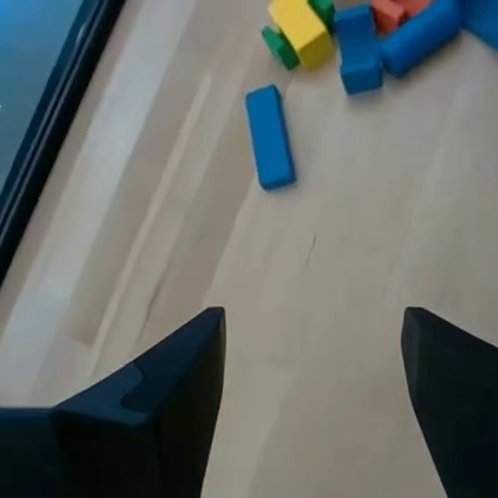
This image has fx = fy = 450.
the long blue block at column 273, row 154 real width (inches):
1.2
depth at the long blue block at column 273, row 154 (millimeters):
371
